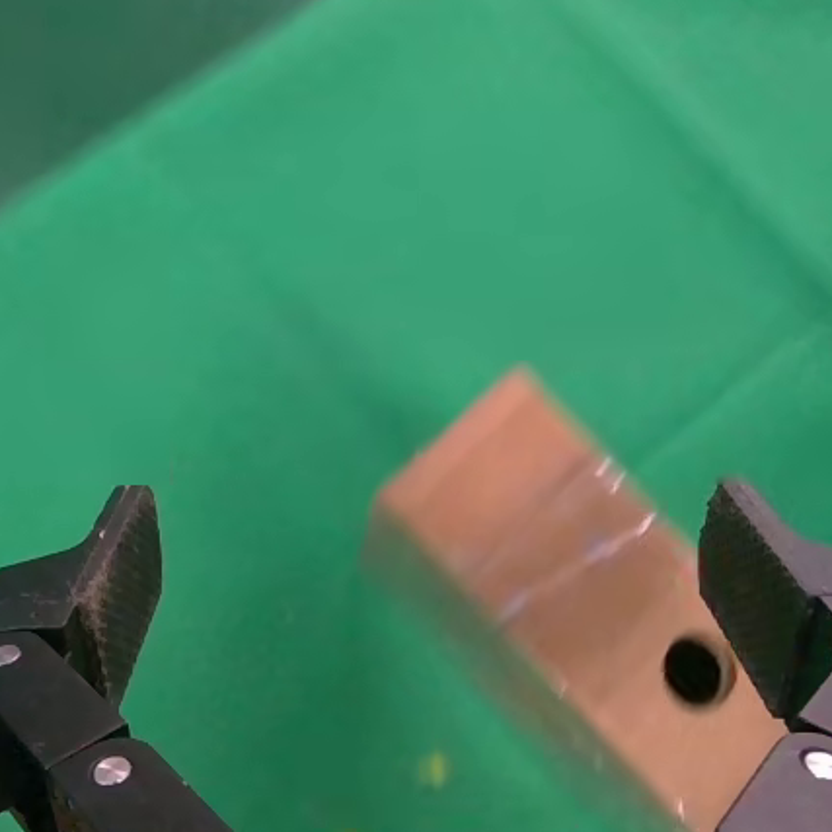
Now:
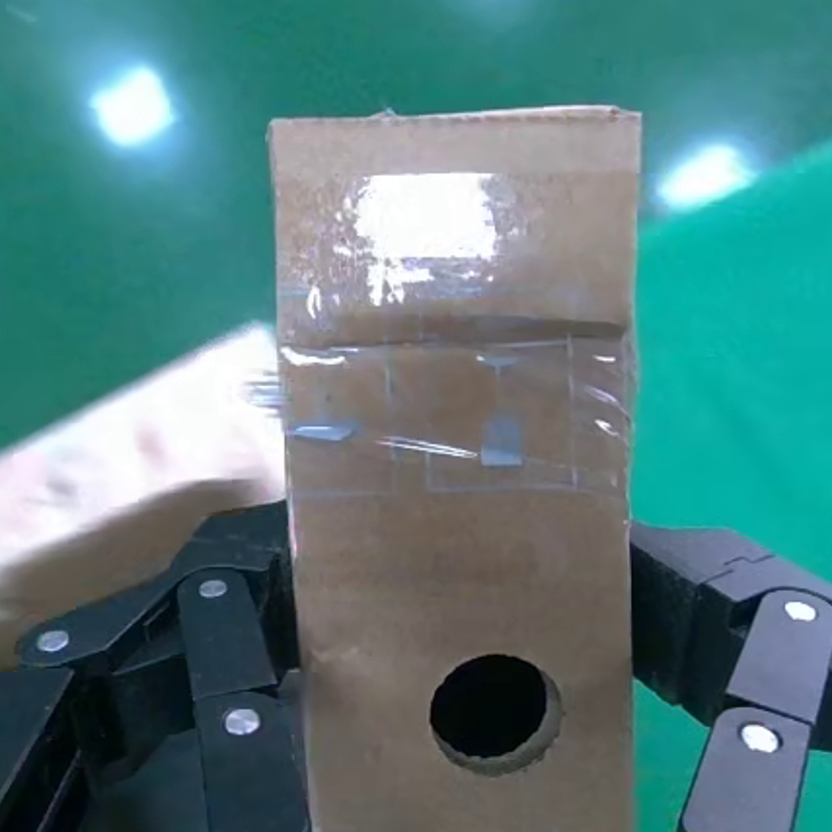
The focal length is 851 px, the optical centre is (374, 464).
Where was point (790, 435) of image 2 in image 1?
[390, 333]
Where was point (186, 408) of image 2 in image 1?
out of view
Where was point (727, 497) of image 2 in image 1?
[328, 430]
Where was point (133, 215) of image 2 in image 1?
out of view
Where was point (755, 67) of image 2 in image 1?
out of view
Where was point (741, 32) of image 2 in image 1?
out of view
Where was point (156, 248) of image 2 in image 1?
out of view
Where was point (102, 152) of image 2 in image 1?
out of view
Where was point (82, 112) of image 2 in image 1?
out of view
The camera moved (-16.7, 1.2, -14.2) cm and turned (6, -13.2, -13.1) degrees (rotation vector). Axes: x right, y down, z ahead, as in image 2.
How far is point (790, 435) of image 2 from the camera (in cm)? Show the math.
Match in image 1: (390, 333)
Lens distortion: small
Without the rotation = (390, 333) rotated by (-6, 13.2, 13.1) degrees = (608, 450)
Disparity in x = 608 − 790 = -182 px
Pixels from centre = 608 − 374 = 234 px
Depth = (focal length × move right − pixels from centre × move ahead) ÷ disparity = (851 × (-16.7) − 234 × (-14.2)) ÷ (-182) = (-14211.7 − (-3322.8)) ÷ (-182) = -10888.9 ÷ (-182) = 59.8 cm
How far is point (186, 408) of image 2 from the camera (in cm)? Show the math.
Match in image 1: out of view, so can't triangulate
Estimated depth ≈ 63.1 cm
